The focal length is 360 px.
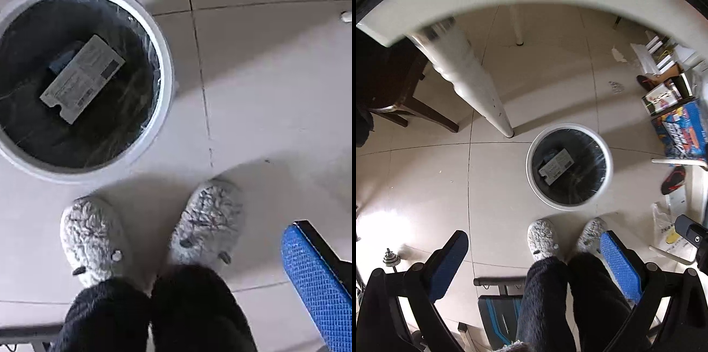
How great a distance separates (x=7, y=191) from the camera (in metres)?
0.698

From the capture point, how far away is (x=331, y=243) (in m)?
0.747

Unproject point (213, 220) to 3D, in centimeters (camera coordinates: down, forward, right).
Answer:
(8.3, 65.8, 6.9)

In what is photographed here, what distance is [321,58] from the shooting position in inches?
25.53

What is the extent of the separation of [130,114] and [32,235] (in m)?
0.362

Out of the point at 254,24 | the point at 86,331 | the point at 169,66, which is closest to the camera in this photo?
the point at 169,66

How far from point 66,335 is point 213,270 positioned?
29.0 cm

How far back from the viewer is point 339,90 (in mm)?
665

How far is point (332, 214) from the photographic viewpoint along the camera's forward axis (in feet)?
2.393

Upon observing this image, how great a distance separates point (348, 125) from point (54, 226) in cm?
65.1

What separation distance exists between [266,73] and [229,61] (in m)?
0.077

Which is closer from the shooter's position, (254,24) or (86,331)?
(86,331)

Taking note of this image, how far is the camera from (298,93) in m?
0.665

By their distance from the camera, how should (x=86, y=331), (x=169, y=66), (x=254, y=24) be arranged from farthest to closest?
(x=254, y=24) → (x=86, y=331) → (x=169, y=66)

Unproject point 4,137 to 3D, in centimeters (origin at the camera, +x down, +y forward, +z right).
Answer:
(-4.4, 41.1, -21.4)

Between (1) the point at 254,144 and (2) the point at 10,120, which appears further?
(1) the point at 254,144

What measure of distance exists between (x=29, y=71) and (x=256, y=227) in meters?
0.529

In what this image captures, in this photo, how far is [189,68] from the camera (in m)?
0.648

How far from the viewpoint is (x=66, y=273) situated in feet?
2.447

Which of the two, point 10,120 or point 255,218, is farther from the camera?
point 255,218

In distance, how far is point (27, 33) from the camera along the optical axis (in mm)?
427

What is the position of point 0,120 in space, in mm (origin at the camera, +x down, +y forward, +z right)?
(-67, 415, -224)

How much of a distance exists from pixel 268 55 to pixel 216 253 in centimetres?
38.7
